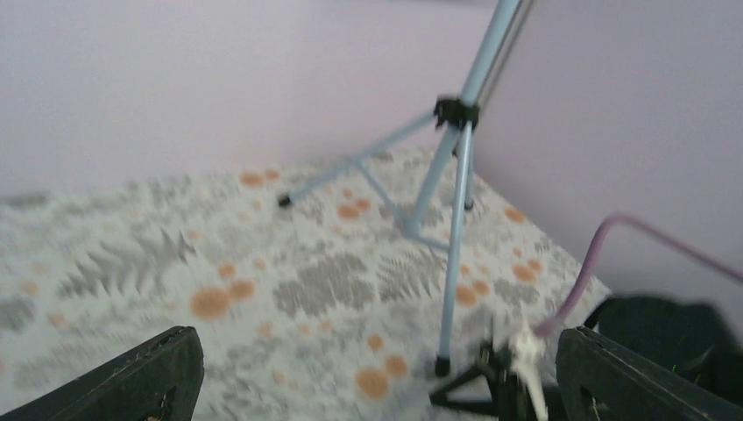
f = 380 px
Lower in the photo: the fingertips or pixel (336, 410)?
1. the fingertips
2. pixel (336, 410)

2. pixel (336, 410)

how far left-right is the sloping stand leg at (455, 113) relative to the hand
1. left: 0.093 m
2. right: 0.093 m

2. right: 0.093 m

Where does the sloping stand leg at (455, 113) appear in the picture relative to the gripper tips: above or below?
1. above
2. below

1. above

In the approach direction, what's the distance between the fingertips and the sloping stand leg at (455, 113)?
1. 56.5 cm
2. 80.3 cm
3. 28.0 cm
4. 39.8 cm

4. 39.8 cm

